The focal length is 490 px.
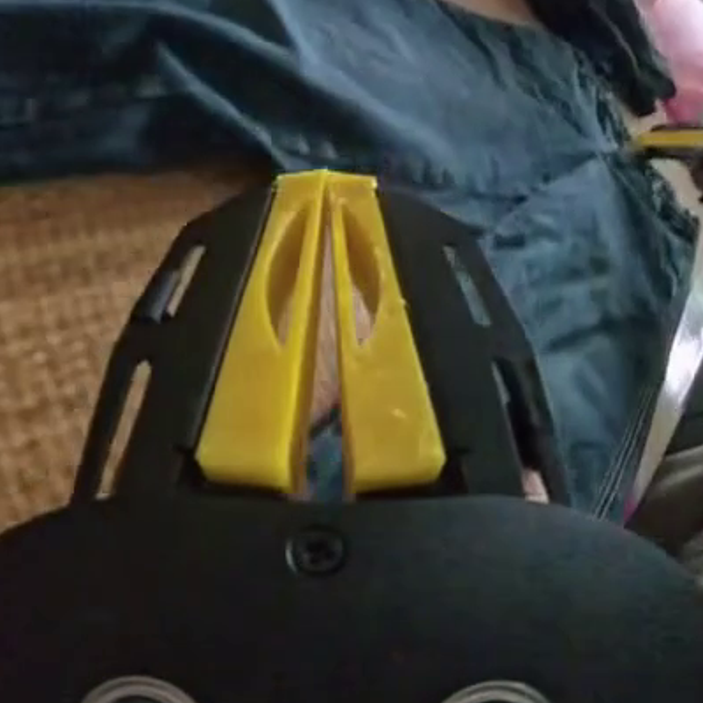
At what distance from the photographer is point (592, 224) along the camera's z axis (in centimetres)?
62.4

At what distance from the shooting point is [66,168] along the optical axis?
0.256 m

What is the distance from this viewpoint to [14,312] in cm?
23.5

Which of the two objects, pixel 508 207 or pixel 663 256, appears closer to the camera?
pixel 508 207

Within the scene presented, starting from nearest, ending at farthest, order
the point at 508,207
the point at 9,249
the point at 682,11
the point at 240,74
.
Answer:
1. the point at 9,249
2. the point at 240,74
3. the point at 508,207
4. the point at 682,11

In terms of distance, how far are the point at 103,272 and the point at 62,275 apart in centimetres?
2.4

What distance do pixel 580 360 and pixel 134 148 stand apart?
0.496 metres

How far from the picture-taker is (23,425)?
23.1 cm

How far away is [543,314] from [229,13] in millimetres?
423

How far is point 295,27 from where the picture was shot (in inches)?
15.00

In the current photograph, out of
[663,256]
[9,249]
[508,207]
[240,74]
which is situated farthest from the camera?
[663,256]

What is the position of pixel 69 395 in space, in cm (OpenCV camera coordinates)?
(-14.8, 3.3, 24.8)

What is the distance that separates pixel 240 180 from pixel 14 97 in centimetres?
16.6

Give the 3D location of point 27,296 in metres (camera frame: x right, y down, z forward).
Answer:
(-0.176, -0.018, 0.240)

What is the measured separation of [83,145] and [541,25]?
1.024 m

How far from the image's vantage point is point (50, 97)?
246 mm

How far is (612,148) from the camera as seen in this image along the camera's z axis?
79.1 centimetres

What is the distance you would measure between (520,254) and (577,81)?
53.3cm

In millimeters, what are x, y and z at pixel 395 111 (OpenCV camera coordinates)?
(46, -233, 451)

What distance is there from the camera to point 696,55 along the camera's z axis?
1338 mm

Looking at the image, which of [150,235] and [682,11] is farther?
[682,11]

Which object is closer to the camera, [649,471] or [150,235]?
[150,235]

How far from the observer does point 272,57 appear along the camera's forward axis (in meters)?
0.342
